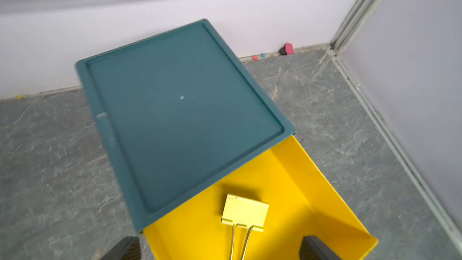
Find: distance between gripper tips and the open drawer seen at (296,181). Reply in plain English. Roughly 19.8cm.
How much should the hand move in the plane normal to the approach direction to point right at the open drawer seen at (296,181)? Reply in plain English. It's 10.9cm right and 8.0cm down.
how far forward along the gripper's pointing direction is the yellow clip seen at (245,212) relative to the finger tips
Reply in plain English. Around 10.7cm forward.
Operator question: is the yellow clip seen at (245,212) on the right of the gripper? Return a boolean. true
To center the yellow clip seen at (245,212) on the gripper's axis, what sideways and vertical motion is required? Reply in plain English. Shift 3.6cm right and 9.3cm down.
